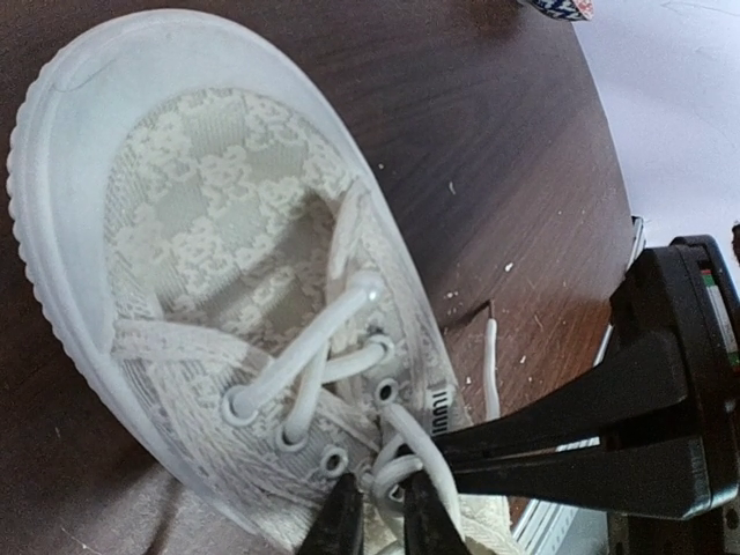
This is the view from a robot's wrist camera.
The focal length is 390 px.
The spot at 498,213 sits 22.6 centimeters from the camera.
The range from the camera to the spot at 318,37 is 14.1 centimeters.
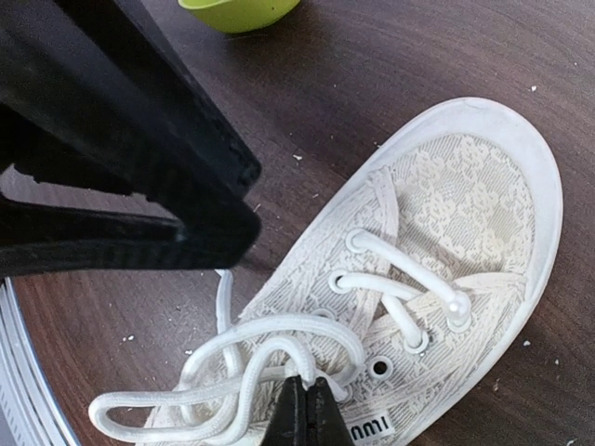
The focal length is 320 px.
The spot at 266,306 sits 10.7 centimeters from the camera.
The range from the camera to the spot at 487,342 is 8.8 centimeters.
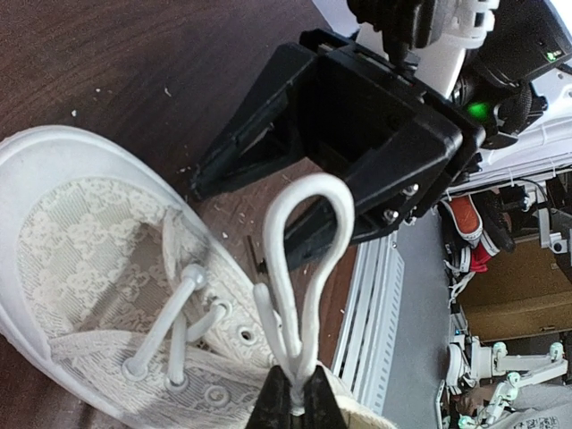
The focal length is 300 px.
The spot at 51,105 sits 11.3 centimeters from the camera.
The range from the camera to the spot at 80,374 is 7.0 centimeters.
